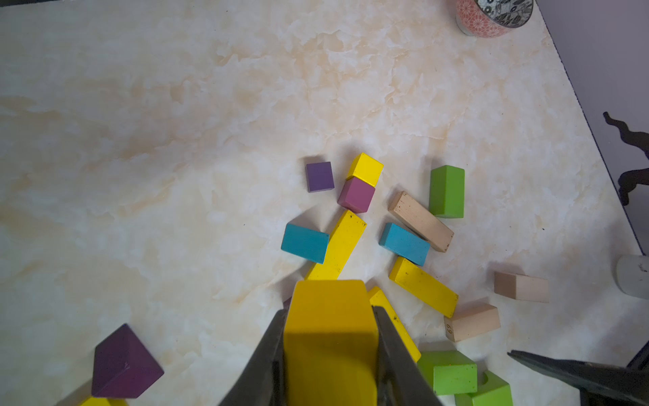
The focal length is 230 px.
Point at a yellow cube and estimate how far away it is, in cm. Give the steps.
Location: (330, 329)
Endpoints: (283, 343), (378, 343)
Size in the image = 378 - 283 = 95 px
Actual size ≈ 3.0 cm
Depth = focal length * actual size / size in the image = 230 * 3.0 / 95 = 7.3 cm
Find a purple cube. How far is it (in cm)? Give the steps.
Location: (357, 193)
Endpoints: (349, 209), (363, 181)
Size in the image = sqrt((363 - 349)^2 + (209 - 181)^2) = 31 px
Actual size ≈ 3.4 cm
Depth = focal length * actual size / size in the image = 230 * 3.4 / 31 = 25.2 cm
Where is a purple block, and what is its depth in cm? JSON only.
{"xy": [127, 369], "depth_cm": 18.6}
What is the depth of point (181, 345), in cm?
22.2
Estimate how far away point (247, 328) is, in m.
0.238
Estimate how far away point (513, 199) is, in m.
0.356
